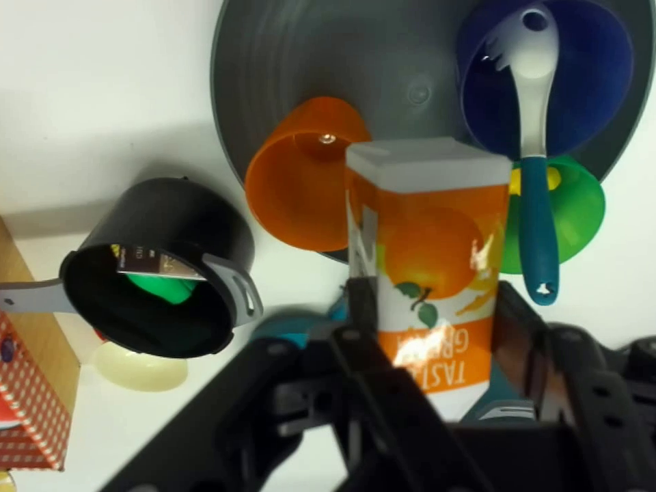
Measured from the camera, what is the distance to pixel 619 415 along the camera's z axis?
0.292 ft

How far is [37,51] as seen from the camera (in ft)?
1.056

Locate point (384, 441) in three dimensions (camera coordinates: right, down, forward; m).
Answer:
(0.009, 0.033, 0.084)

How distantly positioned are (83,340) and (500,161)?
467 millimetres

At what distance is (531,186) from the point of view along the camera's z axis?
0.804 ft

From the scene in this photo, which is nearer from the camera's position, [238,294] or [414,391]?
[414,391]

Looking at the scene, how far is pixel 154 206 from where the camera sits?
334mm

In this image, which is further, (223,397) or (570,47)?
(570,47)

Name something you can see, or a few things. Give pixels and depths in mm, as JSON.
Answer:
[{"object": "black pot", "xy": [181, 219], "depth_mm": 328}, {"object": "orange cup", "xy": [298, 197], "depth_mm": 328}]

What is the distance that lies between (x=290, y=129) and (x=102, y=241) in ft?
0.449

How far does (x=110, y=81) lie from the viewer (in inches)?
13.02

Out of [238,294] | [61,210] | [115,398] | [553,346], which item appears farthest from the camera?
[115,398]

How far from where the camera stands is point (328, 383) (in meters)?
0.118

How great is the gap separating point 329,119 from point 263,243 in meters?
0.156

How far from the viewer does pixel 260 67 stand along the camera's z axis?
311 mm

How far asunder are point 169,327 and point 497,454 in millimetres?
339

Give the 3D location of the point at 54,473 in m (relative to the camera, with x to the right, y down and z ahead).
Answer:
(-0.358, 0.299, 0.660)

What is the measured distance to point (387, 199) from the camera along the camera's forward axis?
14.1cm
